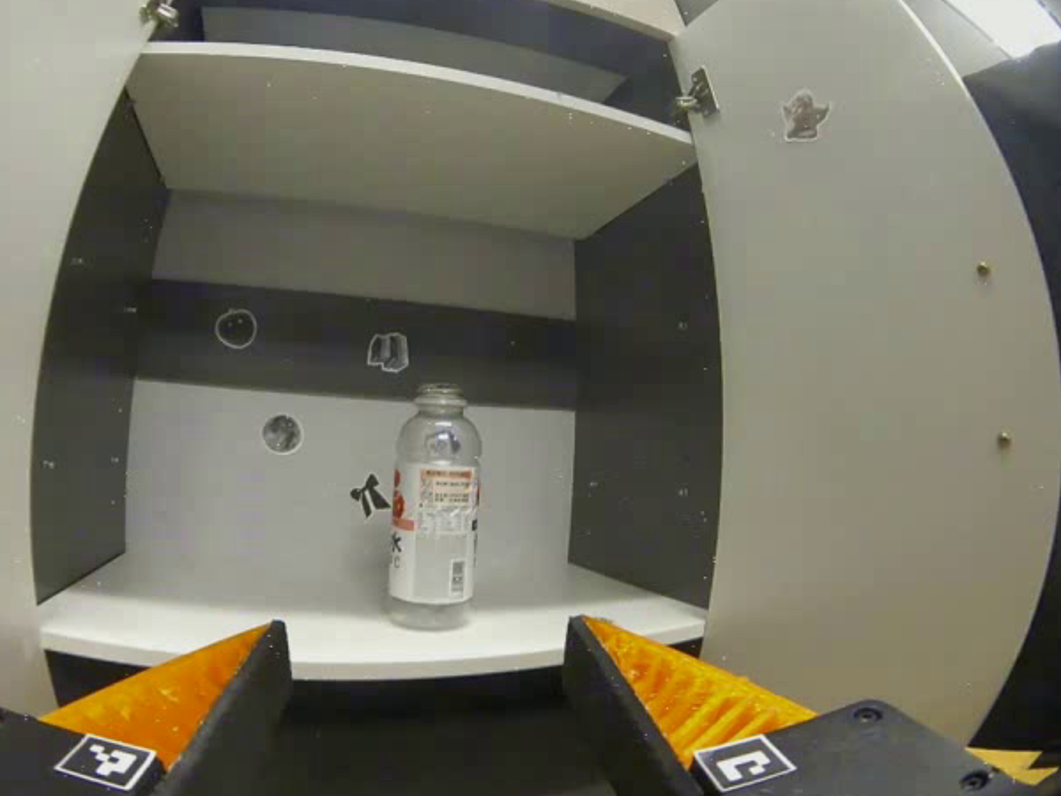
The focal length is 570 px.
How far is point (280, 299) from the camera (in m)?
0.561
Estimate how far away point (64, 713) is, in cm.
7.7
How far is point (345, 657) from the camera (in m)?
0.300
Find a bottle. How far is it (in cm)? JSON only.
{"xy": [439, 443], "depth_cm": 37.6}
